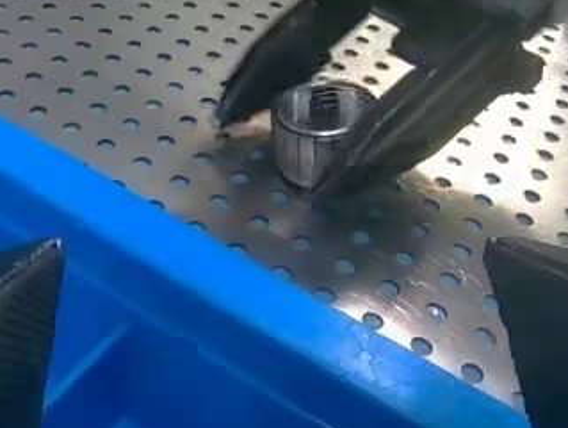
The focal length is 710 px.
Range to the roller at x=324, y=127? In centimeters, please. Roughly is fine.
Looks like 24 centimeters.

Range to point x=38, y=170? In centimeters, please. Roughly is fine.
Looks like 14 centimeters.

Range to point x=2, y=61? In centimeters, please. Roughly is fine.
Looks like 27 centimeters.

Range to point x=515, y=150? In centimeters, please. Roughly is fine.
Looks like 29 centimeters.

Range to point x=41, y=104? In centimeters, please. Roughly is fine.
Looks like 25 centimeters.

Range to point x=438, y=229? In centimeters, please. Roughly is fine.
Looks like 24 centimeters.

